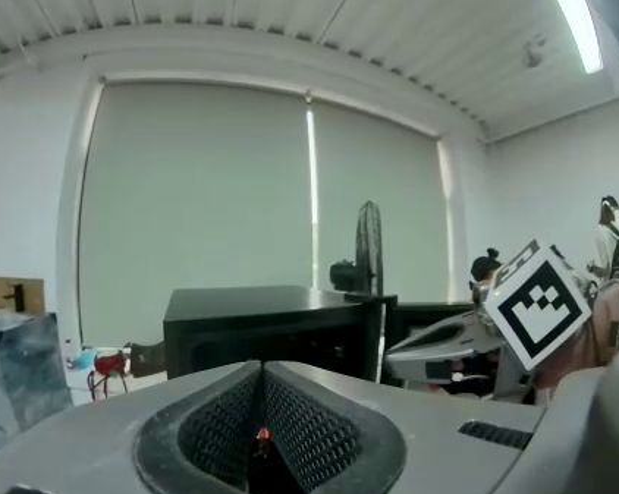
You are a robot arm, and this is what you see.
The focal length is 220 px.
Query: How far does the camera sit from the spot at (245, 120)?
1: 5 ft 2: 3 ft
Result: 1
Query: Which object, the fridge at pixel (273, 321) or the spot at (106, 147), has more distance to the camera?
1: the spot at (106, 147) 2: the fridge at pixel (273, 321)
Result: 1
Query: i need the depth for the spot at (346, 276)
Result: 4 ft
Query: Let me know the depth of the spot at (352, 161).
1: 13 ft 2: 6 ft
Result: 2
